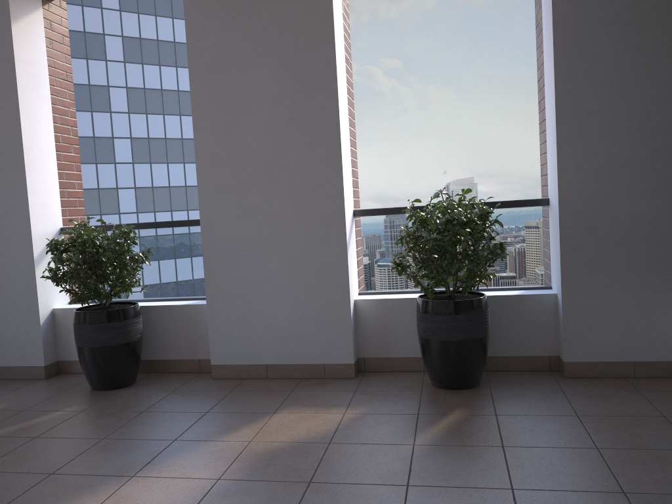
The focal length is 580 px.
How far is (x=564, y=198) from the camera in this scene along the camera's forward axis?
3481mm

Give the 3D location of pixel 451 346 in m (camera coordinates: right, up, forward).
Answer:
(0.67, -0.55, 3.37)

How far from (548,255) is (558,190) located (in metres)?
0.54

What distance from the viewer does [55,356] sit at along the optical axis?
438cm

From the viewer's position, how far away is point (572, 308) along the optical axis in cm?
352

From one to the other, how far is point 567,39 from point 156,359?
345 centimetres

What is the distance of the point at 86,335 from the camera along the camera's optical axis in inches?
149

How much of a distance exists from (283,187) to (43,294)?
2010 mm

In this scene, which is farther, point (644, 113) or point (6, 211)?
point (6, 211)

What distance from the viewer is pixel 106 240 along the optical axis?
4.05 metres

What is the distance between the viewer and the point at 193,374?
416 cm

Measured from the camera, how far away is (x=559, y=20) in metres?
3.41

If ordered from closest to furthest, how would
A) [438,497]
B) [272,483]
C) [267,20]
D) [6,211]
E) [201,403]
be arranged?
[438,497] → [272,483] → [201,403] → [267,20] → [6,211]

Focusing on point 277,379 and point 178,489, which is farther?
point 277,379

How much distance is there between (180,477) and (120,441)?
628 mm

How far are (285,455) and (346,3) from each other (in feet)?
10.3

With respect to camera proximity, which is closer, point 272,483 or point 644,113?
point 272,483

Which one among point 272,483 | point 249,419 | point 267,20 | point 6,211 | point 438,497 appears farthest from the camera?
point 6,211

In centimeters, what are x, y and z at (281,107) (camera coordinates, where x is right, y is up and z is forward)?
(-35, 93, 377)

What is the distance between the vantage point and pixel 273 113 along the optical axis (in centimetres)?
378

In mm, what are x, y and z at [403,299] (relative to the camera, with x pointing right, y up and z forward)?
(451, -316, 3867)

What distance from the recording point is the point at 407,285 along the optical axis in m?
4.05

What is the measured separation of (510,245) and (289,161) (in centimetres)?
158
